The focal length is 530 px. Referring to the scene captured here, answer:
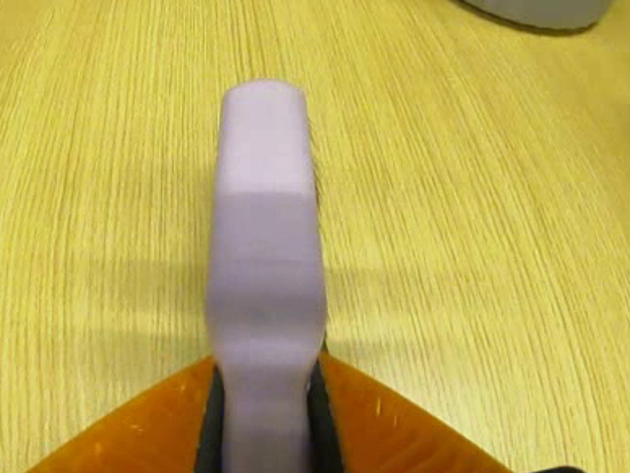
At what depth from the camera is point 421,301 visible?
0.244 meters

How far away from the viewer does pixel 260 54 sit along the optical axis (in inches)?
12.55

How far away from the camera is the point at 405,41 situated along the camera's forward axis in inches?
13.17

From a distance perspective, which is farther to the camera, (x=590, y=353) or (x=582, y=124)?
(x=582, y=124)

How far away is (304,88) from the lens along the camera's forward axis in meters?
0.304

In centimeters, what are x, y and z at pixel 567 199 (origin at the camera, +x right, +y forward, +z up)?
(14.9, 27.7, 1.9)

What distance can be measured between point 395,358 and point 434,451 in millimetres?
122

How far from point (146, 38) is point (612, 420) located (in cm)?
39.3

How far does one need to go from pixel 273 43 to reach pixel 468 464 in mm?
311

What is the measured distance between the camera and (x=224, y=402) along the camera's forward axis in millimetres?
133

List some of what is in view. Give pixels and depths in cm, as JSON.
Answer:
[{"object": "broom", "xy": [263, 257], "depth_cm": 14.5}, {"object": "desktop", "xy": [17, 176], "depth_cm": 25.9}]

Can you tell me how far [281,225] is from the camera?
0.150 m

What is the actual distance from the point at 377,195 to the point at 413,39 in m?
0.152

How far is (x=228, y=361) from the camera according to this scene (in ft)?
0.444

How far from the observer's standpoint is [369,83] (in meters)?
0.311

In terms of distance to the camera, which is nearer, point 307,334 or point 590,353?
point 307,334

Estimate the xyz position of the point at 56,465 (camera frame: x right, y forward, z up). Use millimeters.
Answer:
(-54, 92, -60)
